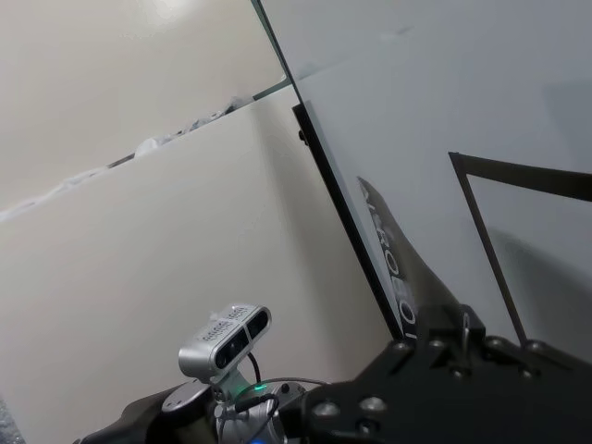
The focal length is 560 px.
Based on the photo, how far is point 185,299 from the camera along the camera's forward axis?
1.097 metres

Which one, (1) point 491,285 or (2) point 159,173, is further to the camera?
(2) point 159,173

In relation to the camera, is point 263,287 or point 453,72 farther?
point 263,287

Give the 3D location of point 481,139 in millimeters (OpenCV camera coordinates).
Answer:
(115, -59, 366)

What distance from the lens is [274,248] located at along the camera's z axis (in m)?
1.107

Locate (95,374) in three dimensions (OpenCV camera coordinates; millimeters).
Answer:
(-403, 279, 1093)

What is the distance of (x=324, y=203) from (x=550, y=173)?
0.807 m

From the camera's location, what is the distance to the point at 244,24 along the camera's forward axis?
1185mm

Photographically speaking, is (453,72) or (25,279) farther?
(25,279)

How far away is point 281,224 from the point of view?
1.105 meters

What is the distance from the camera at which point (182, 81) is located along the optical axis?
118.9 cm

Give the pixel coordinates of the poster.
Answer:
(398, 278)

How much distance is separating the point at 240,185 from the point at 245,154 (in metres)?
0.062

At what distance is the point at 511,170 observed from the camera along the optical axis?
34.7 centimetres

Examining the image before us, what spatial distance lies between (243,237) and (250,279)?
0.086 metres

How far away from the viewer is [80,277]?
107.6 cm

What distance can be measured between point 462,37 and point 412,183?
22.6 centimetres

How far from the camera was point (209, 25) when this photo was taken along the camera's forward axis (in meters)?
1.180
